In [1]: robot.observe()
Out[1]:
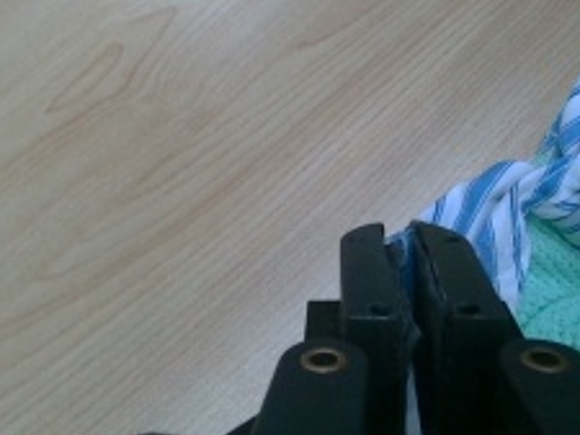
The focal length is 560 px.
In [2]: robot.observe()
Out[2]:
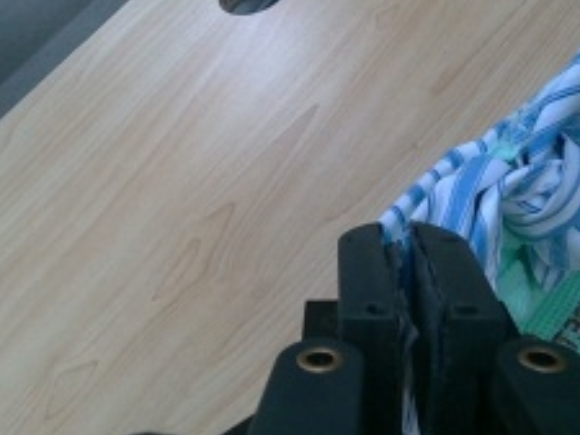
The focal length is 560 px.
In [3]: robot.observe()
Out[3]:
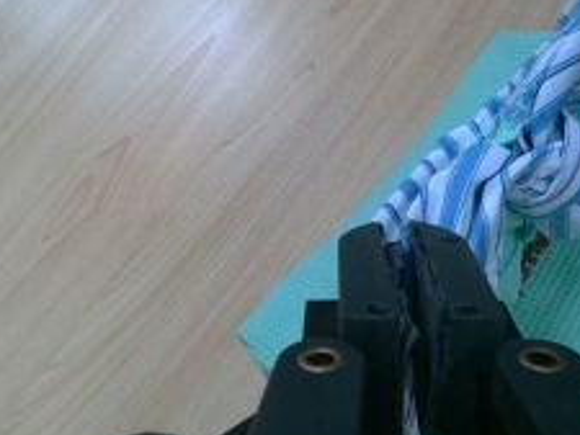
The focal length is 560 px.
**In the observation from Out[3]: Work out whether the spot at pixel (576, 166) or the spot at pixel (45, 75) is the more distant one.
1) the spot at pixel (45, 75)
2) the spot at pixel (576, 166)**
1

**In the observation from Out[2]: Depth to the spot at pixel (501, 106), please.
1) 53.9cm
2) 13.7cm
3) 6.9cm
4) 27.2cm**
4

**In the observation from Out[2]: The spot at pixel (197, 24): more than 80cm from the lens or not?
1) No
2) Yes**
1

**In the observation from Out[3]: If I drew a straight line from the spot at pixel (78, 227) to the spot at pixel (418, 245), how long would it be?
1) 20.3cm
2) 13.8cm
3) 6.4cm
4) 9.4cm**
1

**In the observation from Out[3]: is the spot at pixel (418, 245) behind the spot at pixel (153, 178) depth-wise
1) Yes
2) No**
2

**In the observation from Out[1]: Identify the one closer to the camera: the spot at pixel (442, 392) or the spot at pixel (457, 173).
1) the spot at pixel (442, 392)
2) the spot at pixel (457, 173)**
1

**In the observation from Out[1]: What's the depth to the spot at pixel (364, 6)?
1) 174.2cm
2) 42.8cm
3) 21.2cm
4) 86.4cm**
3

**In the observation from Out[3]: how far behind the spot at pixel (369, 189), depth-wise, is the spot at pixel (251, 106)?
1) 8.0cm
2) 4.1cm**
2

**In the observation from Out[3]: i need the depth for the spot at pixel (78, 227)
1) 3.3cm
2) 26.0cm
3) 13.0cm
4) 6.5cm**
2

